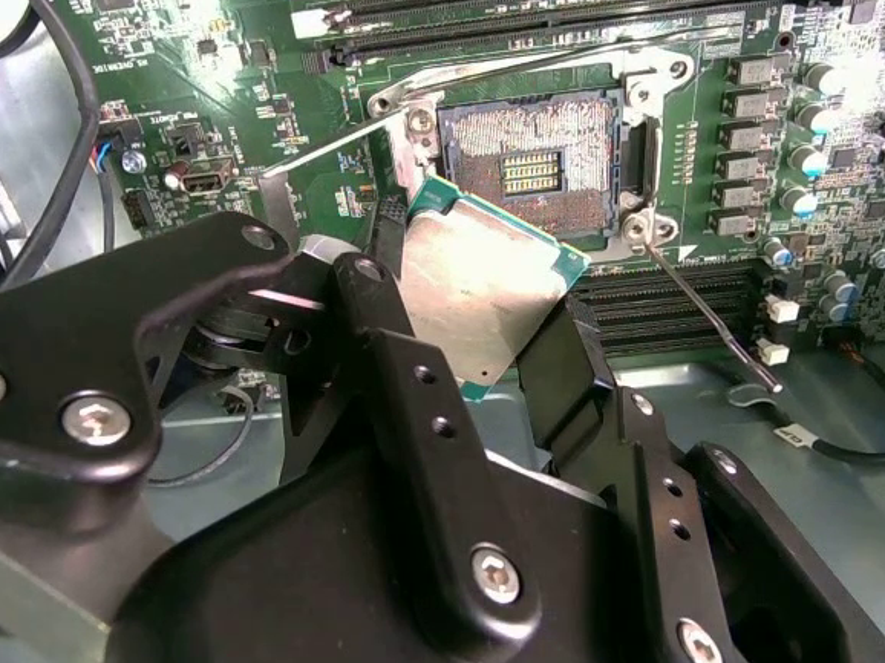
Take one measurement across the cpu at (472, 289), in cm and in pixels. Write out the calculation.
True size ≈ 4.0 cm
Edges: (403, 250), (538, 326)
Size in pixels = √((538 - 403)² + (326 - 250)²) = 155 px
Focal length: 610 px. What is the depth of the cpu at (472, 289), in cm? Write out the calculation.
Distance = focal length × true size / size in pixels = 610 × 4.0 / 155 = 15.7 cm
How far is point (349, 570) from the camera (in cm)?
6.6
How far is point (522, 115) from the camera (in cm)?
19.4
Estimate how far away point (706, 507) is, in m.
0.111
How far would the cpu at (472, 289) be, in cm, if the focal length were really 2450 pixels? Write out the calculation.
Distance = focal length × true size / size in pixels = 2450 × 4.0 / 155 = 63.2 cm
